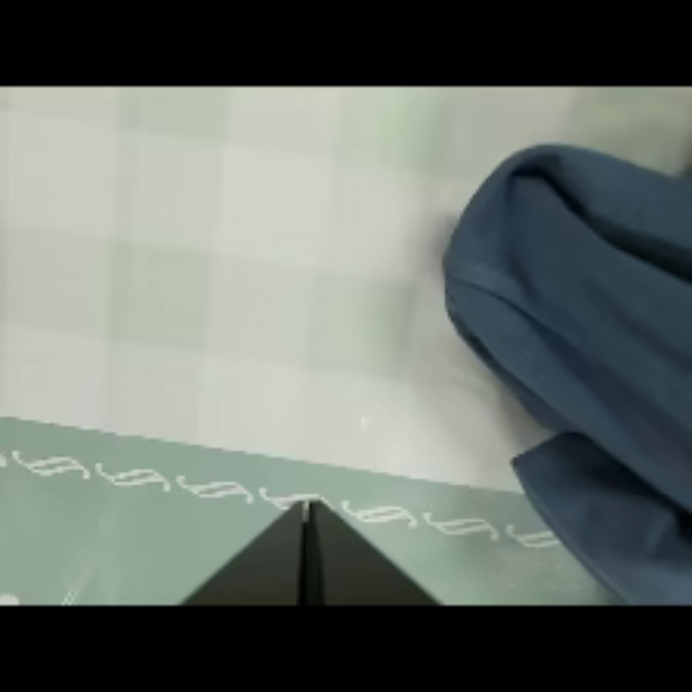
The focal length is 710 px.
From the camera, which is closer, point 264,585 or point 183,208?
point 264,585

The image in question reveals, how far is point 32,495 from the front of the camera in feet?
1.065

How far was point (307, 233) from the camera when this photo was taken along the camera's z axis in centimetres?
28.3

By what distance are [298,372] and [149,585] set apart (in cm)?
12.8

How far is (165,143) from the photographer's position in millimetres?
274

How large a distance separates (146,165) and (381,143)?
0.091 meters

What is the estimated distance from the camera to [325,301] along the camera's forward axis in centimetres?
29.1

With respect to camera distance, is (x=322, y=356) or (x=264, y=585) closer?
(x=264, y=585)

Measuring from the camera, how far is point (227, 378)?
30.3 cm

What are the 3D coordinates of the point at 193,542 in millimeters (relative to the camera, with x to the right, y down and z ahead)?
(-50, 73, 329)

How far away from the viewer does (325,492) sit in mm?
318

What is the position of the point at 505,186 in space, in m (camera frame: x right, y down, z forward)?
(0.078, -0.076, 0.271)

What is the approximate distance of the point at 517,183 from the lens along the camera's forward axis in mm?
270

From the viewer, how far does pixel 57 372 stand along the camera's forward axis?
305 millimetres

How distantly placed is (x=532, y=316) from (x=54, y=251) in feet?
0.639

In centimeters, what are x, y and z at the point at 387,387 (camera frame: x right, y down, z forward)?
(3.7, 0.1, 30.2)

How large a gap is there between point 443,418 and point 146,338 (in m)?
0.131

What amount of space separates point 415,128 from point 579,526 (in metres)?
0.172

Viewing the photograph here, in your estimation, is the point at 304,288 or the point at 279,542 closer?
the point at 279,542

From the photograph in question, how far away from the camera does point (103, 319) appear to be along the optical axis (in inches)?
11.70

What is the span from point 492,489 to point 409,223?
123mm
